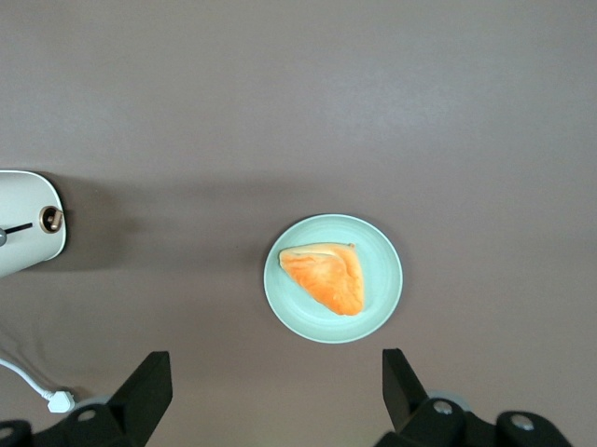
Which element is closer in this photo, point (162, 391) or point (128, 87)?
point (162, 391)

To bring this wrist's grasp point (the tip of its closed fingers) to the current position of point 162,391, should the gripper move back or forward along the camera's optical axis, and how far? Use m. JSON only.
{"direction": "back", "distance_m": 0.023}

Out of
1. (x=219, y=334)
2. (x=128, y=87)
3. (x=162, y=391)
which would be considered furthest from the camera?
(x=219, y=334)

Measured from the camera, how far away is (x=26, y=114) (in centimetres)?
51.5

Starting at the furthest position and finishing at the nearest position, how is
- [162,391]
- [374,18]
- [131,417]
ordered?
[374,18] → [162,391] → [131,417]

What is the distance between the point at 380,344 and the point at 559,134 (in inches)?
15.47

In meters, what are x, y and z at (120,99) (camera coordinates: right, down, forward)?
(-0.257, -0.177, 0.504)

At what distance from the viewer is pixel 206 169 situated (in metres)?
0.519

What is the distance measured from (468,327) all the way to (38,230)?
63.6cm

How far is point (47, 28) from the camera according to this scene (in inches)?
19.25

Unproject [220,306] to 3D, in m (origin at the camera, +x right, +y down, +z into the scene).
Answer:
(-0.129, 0.130, 0.564)

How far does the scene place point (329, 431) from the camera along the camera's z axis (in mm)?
603

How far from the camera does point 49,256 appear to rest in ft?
1.735

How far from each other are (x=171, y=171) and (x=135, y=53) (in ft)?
0.546

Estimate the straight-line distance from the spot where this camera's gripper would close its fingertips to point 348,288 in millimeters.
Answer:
368

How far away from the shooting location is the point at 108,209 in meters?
0.540

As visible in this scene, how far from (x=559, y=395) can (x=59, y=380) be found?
826mm

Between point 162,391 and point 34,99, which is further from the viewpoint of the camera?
point 34,99

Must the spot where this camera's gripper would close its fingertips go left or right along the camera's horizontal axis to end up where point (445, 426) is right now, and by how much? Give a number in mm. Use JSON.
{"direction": "right", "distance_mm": 45}

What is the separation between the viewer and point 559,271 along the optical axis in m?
0.523

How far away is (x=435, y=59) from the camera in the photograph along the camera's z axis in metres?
0.471

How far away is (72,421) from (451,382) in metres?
0.600

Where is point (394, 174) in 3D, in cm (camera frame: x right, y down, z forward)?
(12.9, -7.0, 50.6)

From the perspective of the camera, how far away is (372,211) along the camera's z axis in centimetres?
51.9

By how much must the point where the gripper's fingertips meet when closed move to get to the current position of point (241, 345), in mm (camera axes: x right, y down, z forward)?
(-89, 143, 422)

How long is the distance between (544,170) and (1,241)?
0.690 metres
